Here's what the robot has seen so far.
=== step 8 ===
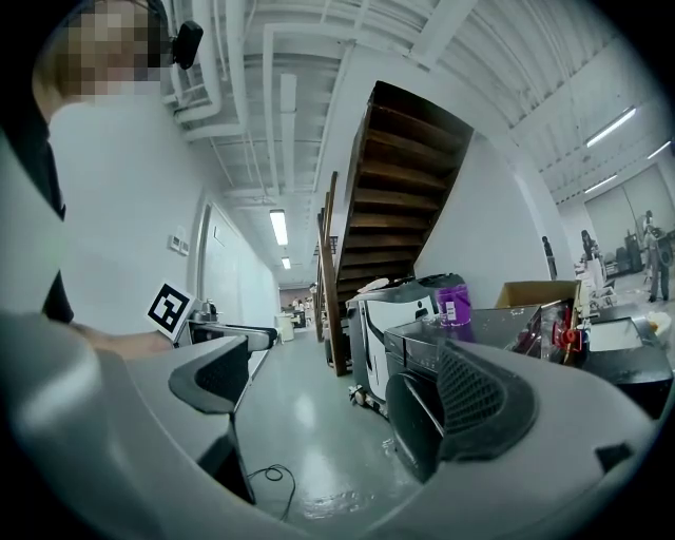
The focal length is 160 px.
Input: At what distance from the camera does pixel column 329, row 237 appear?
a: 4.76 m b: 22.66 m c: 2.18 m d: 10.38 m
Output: c
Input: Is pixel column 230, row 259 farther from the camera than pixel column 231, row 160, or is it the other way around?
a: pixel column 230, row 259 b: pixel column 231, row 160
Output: a
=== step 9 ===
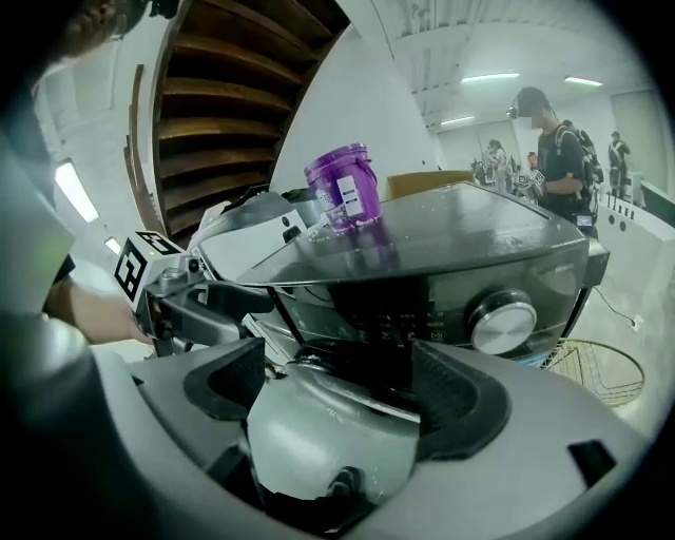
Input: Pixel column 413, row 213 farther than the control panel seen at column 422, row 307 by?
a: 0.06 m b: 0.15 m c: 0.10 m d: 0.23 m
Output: b
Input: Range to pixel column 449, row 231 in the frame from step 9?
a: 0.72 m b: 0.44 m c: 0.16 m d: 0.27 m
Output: c
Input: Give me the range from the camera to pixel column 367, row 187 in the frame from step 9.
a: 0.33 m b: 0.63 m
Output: a
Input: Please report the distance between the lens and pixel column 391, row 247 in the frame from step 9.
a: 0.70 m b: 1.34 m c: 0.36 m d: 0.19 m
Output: d
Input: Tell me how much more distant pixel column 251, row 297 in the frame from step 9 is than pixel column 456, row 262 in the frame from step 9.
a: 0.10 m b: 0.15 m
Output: a
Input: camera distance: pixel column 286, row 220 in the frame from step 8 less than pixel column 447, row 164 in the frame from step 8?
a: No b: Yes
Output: a
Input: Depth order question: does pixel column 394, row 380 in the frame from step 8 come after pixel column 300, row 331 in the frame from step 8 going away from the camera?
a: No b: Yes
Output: a
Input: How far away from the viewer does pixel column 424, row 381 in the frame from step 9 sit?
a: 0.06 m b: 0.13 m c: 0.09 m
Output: a
